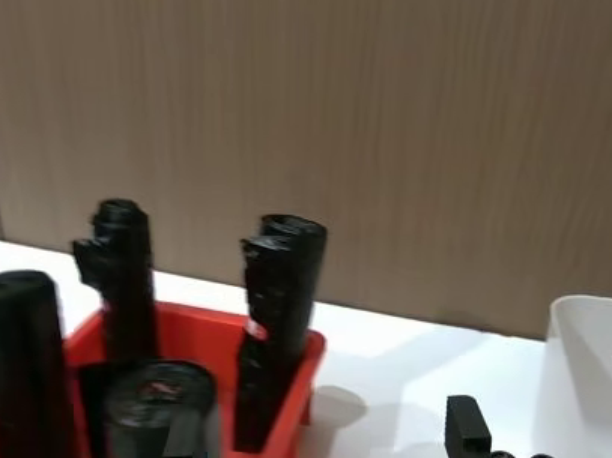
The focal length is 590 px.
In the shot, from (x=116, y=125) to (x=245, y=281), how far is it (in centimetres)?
30.8

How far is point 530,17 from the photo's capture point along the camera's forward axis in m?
0.480

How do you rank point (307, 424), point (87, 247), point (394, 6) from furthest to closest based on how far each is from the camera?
1. point (394, 6)
2. point (307, 424)
3. point (87, 247)

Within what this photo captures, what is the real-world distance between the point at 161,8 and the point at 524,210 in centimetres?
38.8

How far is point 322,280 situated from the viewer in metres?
0.624

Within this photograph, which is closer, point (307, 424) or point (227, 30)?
point (307, 424)

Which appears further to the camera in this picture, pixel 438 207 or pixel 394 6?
pixel 438 207

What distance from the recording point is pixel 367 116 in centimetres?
54.7

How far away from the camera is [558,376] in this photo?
0.353 metres

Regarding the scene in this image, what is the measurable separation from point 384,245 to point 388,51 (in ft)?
0.611

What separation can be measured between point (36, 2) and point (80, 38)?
5.6 centimetres

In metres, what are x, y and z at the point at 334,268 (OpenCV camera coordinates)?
(0.030, 0.041, 0.615)

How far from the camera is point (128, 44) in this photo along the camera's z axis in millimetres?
583

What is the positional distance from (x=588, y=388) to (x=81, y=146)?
0.538m

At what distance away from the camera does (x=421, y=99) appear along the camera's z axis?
0.528 m

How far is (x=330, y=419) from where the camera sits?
461 mm

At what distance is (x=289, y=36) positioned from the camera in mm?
538

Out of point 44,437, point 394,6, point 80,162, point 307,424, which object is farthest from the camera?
point 80,162

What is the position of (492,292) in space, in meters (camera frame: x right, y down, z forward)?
(0.184, 0.062, 0.580)

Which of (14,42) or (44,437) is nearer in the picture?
(44,437)

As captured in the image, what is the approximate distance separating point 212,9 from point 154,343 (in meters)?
0.308

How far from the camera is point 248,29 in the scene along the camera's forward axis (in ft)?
1.789

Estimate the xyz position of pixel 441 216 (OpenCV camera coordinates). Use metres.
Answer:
(0.129, -0.011, 0.564)
